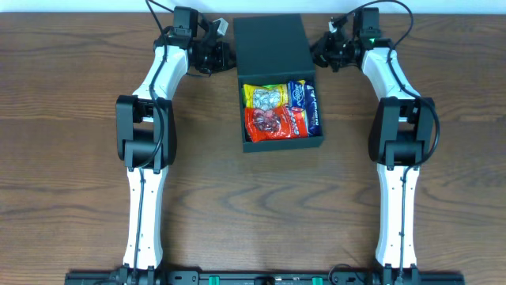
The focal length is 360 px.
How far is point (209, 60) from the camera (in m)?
0.89
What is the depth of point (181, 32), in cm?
82.3
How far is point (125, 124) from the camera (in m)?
0.62
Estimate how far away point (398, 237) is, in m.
0.68
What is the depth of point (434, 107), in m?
0.63
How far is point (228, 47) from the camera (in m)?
0.91
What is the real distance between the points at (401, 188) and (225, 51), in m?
0.52
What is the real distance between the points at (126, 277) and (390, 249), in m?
0.50
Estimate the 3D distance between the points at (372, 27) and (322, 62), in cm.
15.3
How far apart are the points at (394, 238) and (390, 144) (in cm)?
17.8
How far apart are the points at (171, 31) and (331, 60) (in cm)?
40.5
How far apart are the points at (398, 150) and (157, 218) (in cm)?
47.2
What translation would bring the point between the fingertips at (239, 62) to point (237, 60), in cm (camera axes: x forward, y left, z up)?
-1.4, 0.6, 0.1
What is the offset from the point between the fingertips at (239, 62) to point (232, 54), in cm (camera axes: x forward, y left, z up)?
-3.6, 2.0, 1.3
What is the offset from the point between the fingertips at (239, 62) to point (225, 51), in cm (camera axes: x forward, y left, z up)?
-9.3, 3.2, 0.7
